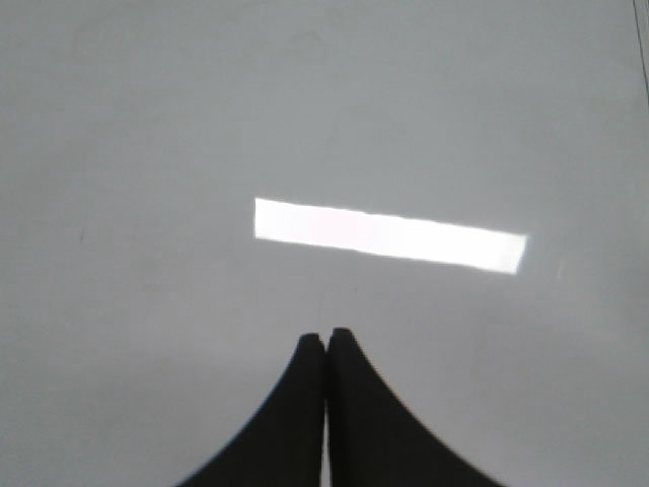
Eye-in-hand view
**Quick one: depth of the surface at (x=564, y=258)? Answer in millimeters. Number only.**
255

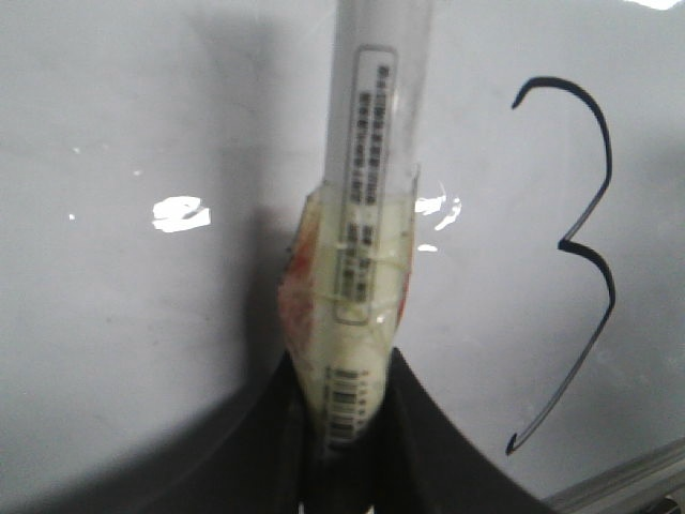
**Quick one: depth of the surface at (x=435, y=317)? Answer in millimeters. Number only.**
146

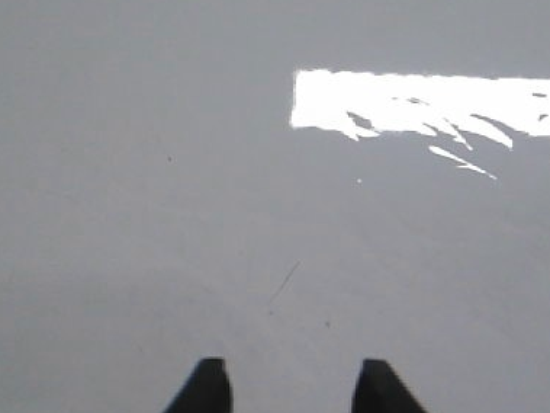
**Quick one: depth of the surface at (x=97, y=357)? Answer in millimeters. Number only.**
237

